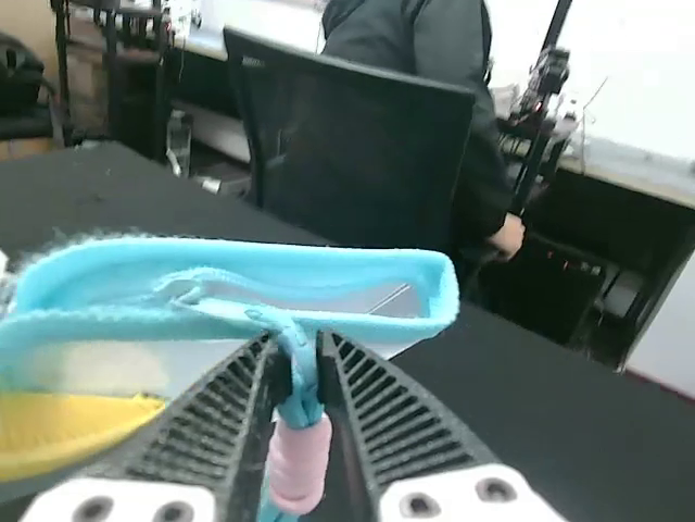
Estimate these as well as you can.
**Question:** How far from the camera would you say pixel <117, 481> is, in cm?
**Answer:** 7.6 centimetres.

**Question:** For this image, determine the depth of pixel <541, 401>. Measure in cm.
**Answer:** 37.0 centimetres.

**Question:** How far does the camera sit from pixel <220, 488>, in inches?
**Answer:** 3.1 inches.

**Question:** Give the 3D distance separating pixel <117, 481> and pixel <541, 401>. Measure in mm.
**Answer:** 355 millimetres.

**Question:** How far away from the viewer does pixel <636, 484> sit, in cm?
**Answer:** 31.5 centimetres.

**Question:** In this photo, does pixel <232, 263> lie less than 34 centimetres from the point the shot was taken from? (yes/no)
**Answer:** Yes.

